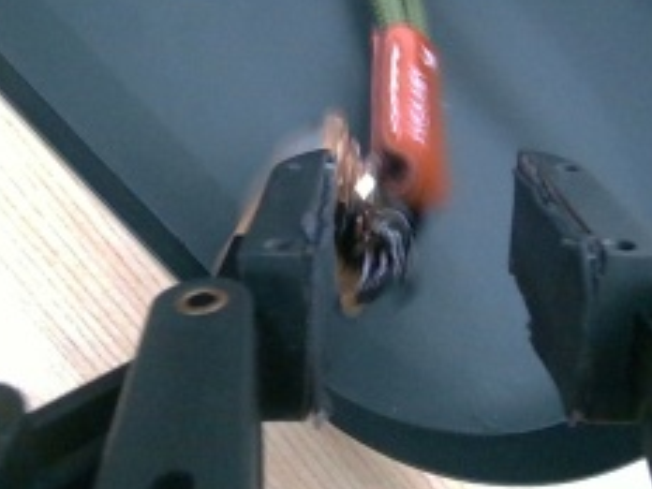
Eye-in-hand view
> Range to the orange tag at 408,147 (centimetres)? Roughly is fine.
14 cm
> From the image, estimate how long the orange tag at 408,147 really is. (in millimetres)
48 mm
